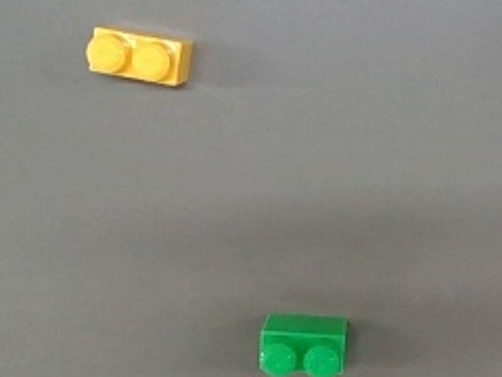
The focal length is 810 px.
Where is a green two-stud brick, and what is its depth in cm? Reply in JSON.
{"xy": [308, 344], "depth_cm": 59.7}
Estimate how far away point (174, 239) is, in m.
0.629
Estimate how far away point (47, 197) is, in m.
0.624
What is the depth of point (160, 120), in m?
0.613
